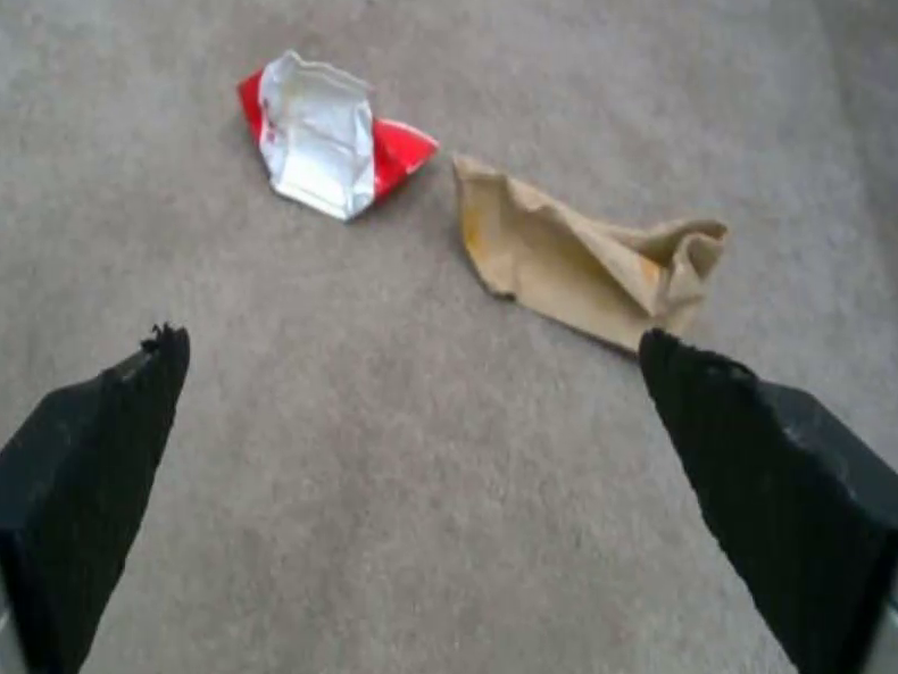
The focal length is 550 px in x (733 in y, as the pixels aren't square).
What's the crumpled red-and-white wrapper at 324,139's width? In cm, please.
About 12.8 centimeters.
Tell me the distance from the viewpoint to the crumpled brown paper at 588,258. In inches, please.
About 14.7 inches.
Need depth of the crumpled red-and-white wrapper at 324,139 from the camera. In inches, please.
About 15.9 inches.
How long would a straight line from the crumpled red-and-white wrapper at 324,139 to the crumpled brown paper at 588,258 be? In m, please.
About 0.196 meters.
